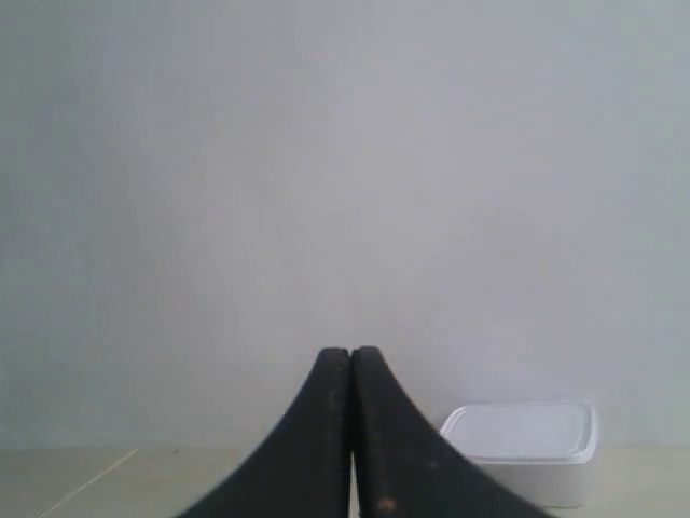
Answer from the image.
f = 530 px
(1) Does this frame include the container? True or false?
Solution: true
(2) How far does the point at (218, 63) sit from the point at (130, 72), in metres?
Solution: 0.140
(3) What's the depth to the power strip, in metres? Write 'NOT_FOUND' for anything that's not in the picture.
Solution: NOT_FOUND
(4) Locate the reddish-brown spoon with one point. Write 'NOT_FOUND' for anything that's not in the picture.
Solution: NOT_FOUND
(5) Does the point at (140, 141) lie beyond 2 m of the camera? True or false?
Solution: false
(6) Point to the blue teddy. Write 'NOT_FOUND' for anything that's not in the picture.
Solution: NOT_FOUND
